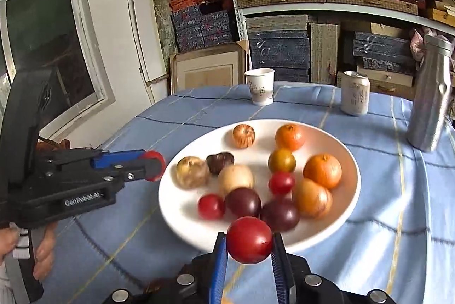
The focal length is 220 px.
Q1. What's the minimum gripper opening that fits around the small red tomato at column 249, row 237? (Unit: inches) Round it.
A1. Around 1in, I'd say.

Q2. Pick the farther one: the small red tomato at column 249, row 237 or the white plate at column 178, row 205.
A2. The white plate.

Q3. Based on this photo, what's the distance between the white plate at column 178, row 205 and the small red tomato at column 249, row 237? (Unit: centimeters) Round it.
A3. 17cm or so.

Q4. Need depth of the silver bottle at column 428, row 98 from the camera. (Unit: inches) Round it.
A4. It's about 10in away.

